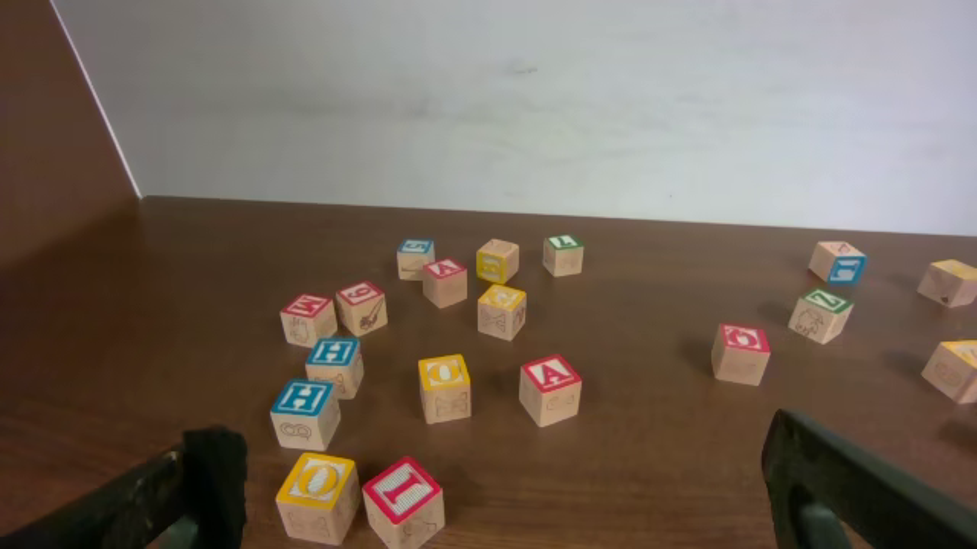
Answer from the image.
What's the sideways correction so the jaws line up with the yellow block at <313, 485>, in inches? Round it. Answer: Estimate: 3 in left.
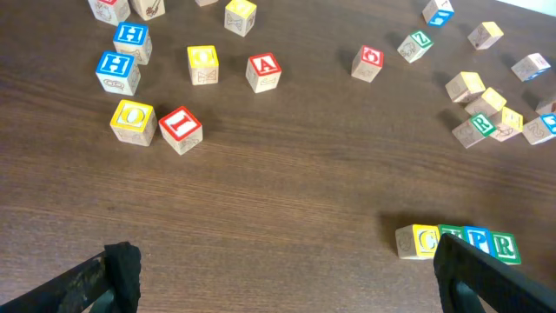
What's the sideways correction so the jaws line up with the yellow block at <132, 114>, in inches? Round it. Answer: Estimate: 5 in left.
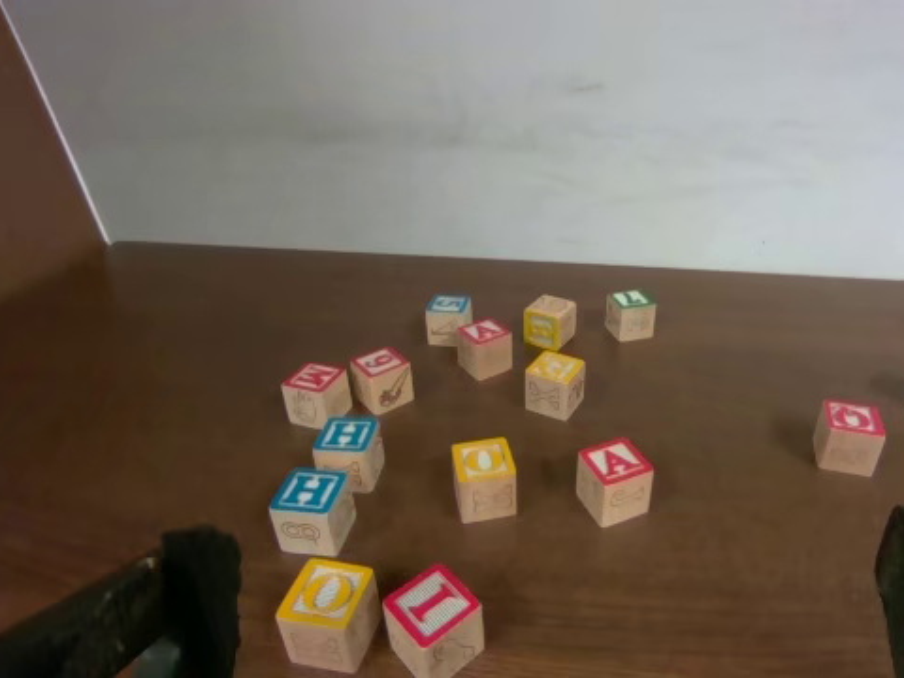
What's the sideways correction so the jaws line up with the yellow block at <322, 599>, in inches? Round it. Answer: Estimate: 3 in left.
